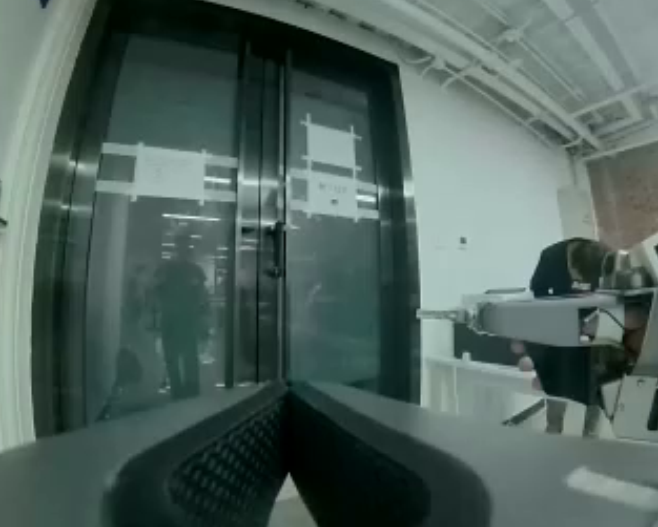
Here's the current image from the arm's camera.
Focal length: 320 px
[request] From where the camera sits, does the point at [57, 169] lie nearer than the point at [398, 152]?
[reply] Yep.
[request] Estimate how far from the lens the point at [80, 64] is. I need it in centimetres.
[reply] 90 cm.
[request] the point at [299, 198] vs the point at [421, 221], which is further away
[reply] The point at [421, 221].
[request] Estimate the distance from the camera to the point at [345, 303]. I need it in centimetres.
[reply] 159 cm.
